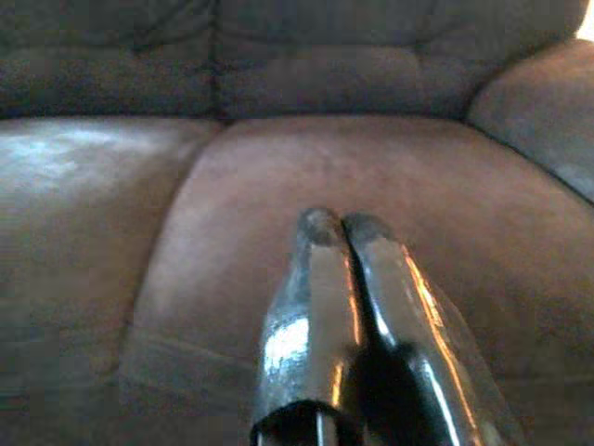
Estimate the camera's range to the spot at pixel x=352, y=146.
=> 49.2 cm
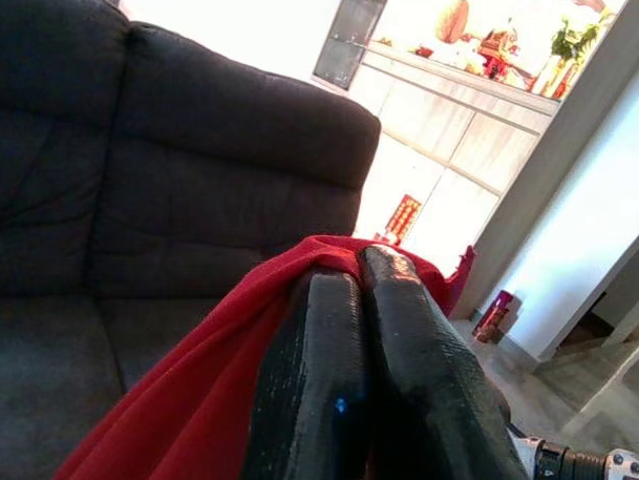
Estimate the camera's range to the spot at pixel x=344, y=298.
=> 7.3 cm
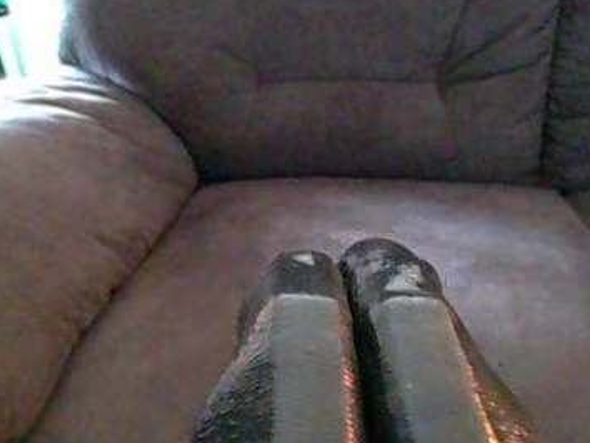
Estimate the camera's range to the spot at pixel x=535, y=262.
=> 64.3 cm
